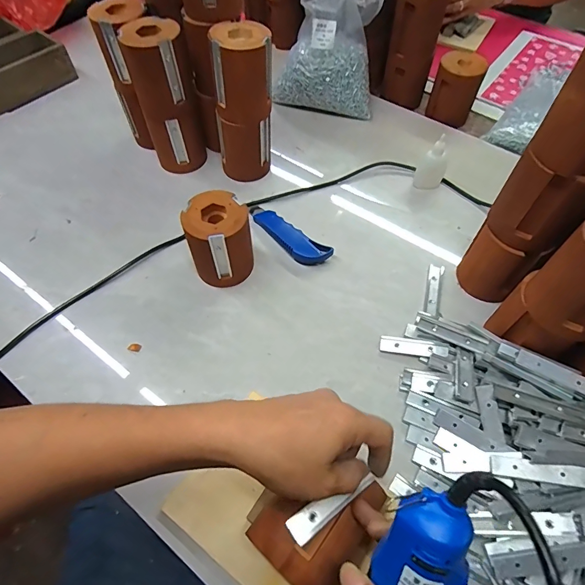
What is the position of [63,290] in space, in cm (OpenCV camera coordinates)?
(-30.6, -0.3, 52.8)

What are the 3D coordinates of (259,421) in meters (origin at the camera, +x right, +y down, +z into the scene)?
(-0.022, 0.086, 0.264)

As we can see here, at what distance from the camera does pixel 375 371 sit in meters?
0.468

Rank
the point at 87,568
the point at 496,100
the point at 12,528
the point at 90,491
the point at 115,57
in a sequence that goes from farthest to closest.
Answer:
1. the point at 12,528
2. the point at 496,100
3. the point at 115,57
4. the point at 87,568
5. the point at 90,491

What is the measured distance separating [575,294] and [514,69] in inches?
27.57

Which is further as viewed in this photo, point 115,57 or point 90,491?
point 115,57

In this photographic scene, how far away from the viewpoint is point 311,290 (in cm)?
52.7

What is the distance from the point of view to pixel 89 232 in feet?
1.958

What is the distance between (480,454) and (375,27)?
2.185 ft

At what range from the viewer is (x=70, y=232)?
594 millimetres

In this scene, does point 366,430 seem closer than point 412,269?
Yes

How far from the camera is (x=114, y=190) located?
63.6 cm

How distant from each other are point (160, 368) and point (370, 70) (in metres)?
0.630

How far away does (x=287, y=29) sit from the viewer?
33.25 inches

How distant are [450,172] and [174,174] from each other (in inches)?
19.35

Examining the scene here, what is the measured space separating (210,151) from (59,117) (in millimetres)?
341

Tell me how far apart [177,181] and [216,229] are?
24.1 centimetres

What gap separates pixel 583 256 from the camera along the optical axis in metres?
0.323

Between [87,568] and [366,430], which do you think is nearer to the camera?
[366,430]

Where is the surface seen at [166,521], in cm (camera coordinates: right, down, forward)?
(-12.3, 22.4, 38.5)

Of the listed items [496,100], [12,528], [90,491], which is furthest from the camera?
[12,528]

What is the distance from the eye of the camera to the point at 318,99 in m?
0.702

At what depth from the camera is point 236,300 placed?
1.701 ft
